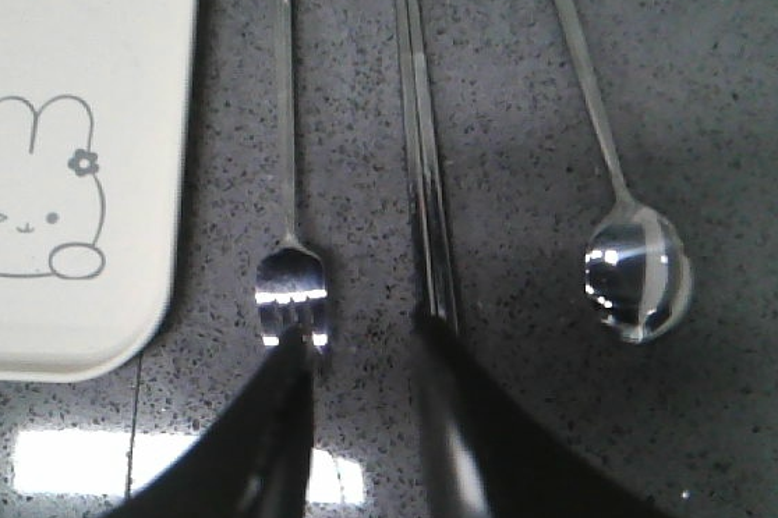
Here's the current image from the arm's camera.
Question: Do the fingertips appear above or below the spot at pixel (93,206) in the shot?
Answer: In the shot, the fingertips are below the spot at pixel (93,206).

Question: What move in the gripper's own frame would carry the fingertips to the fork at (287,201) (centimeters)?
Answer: Shift 2.8 cm left, 2.5 cm down and 13.9 cm forward.

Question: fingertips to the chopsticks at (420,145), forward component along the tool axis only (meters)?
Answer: About 0.146 m, forward only.

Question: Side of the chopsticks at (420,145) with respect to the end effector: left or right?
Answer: Should be right.

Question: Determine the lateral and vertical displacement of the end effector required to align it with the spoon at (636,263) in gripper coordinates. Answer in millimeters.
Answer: Go 95 mm right and 39 mm down.

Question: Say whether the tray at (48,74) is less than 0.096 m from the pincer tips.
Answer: no

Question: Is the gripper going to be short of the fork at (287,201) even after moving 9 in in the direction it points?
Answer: no

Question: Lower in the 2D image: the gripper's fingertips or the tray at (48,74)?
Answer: In the 2D image, the gripper's fingertips appear lower than the tray at (48,74).

